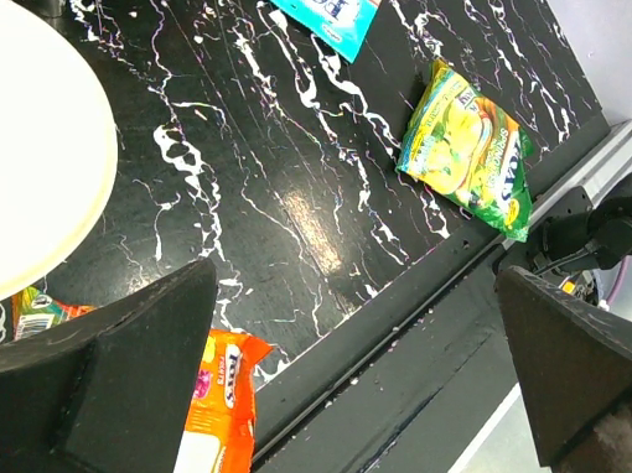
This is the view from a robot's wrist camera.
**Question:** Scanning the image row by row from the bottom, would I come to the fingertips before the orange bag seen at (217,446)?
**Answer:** no

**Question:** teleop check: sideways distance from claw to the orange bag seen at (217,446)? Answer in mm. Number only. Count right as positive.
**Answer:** -90

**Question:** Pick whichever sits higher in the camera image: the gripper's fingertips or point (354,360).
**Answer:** the gripper's fingertips

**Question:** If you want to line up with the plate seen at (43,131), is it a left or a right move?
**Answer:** left

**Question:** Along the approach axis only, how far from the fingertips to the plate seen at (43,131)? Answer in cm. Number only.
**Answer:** 15.3

